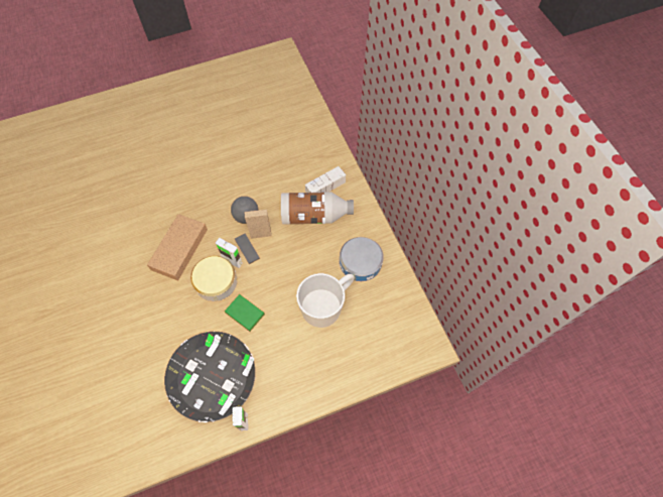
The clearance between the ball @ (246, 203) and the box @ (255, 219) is 0.5in.
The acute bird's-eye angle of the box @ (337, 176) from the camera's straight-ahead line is 55 degrees.
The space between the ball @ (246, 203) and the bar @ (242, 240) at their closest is 0.7in.
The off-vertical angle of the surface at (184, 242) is 90 degrees.
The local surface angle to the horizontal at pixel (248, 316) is 0 degrees.
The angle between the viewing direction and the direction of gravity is 27 degrees.
